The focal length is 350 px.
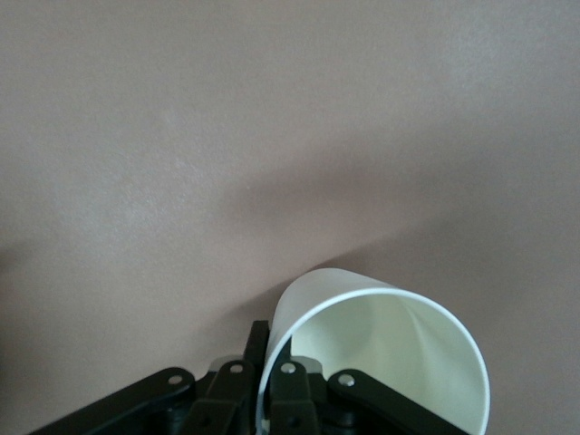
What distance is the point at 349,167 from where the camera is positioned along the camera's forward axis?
19.8cm

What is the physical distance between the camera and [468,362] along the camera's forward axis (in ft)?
0.420

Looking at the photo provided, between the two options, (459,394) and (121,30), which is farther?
(121,30)

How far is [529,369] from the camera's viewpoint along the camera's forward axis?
215mm

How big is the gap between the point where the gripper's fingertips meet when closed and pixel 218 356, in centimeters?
5.6

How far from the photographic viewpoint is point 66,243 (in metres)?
0.196

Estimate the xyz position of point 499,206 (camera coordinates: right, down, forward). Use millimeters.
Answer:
(121, -9, 204)

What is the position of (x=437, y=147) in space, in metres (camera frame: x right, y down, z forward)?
(0.082, -0.042, 0.199)

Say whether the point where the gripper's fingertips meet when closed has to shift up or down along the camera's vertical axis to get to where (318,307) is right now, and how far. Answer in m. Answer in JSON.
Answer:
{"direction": "up", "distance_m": 0.034}

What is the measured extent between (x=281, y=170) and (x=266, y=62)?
60mm

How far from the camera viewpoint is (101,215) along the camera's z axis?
19.6 cm

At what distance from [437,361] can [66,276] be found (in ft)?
0.650

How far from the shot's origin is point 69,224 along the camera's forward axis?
0.195 m

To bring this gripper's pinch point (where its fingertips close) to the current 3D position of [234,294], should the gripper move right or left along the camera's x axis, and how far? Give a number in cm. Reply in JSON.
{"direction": "left", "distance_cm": 2.4}

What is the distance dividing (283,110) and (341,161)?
0.043m

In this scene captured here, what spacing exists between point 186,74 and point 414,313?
0.170m

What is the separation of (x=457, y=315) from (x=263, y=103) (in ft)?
0.551

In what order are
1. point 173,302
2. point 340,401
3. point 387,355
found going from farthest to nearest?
point 173,302, point 387,355, point 340,401

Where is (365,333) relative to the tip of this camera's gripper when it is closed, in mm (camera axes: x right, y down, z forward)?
(50, 0, 29)

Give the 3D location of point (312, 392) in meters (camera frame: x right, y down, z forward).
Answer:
(0.006, 0.054, 0.110)

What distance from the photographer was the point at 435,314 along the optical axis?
0.433ft

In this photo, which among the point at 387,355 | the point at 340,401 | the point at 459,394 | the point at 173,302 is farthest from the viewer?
the point at 173,302

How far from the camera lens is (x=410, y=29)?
193mm

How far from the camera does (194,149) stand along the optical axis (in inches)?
7.65

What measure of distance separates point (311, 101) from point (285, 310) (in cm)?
11.4

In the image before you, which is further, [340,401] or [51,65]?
[51,65]
